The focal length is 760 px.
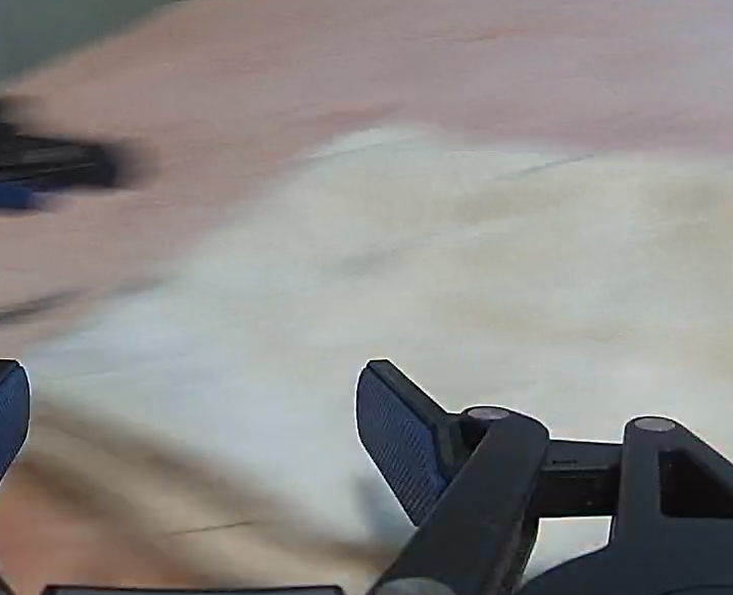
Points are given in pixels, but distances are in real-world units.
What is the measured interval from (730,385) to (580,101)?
0.252 meters

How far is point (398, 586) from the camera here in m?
0.065

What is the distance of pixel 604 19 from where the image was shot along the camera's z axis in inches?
22.24

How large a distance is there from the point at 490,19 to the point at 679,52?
17.9cm

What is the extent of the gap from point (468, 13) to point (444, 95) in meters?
0.180

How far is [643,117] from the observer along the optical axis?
1.363 ft

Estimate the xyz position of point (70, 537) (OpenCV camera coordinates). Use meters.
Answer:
(-0.092, 0.081, 0.229)

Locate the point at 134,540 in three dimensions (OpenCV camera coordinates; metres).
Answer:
(-0.069, 0.078, 0.225)

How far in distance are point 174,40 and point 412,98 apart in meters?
0.352

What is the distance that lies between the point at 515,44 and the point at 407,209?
27.6cm

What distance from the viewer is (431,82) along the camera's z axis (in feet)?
1.686

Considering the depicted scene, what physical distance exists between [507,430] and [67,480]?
19.5cm

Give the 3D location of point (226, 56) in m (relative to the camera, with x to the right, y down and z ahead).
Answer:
(-0.121, -0.213, 0.647)

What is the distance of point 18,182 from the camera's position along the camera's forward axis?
167 millimetres

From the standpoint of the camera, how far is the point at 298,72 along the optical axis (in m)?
0.575

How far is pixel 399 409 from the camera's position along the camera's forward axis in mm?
126

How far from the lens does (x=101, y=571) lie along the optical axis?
8.53 inches

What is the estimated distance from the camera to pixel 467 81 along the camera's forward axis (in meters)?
0.505
